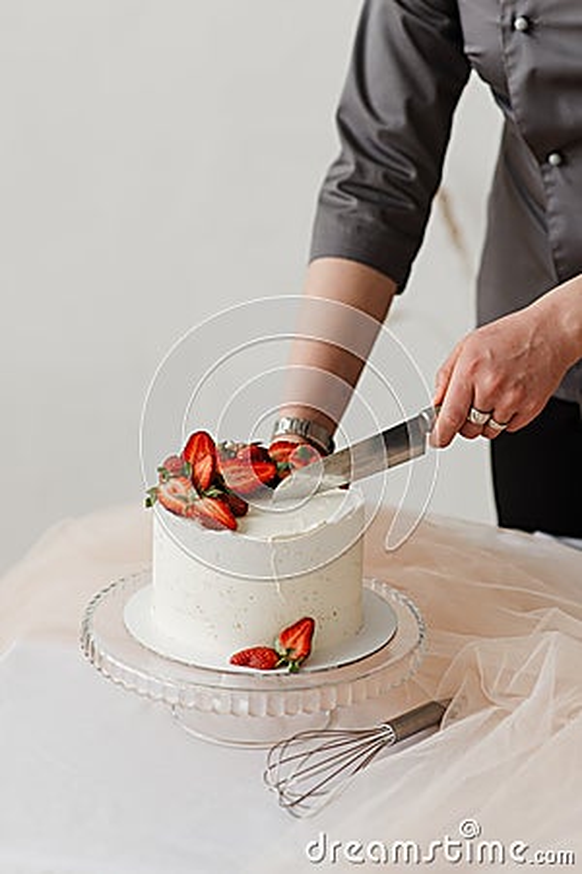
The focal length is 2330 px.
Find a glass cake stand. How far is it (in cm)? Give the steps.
Location: (245, 690)
Opposite edges: (86, 655), (408, 678)
Apparent size = sqrt((408 - 86)**2 + (678 - 655)**2) = 323 px
True size ~ 26.9 cm
Distance from the camera = focal length * true size / apparent size = 2330 * 26.9 / 323 = 194.0 cm
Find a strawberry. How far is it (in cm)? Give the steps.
Location: (200, 459)
Opposite edges: (198, 432), (204, 490)
Apparent size = sqrt((204 - 198)**2 + (490 - 432)**2) = 58 px
True size ~ 5.0 cm
Distance from the camera = focal length * true size / apparent size = 2330 * 5.0 / 58 = 200.9 cm
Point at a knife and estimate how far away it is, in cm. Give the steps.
Location: (361, 459)
Opposite edges: (274, 496), (433, 426)
Apparent size = sqrt((433 - 274)**2 + (496 - 426)**2) = 174 px
True size ~ 15.1 cm
Distance from the camera = focal length * true size / apparent size = 2330 * 15.1 / 174 = 202.2 cm
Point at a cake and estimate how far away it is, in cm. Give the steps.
Location: (251, 552)
Opposite edges: (150, 494), (361, 614)
Apparent size = sqrt((361 - 150)**2 + (614 - 494)**2) = 243 px
True size ~ 20.8 cm
Distance from the camera = focal length * true size / apparent size = 2330 * 20.8 / 243 = 199.4 cm
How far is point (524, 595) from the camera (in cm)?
219.6
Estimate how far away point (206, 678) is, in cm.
193.5
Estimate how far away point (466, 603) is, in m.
2.170
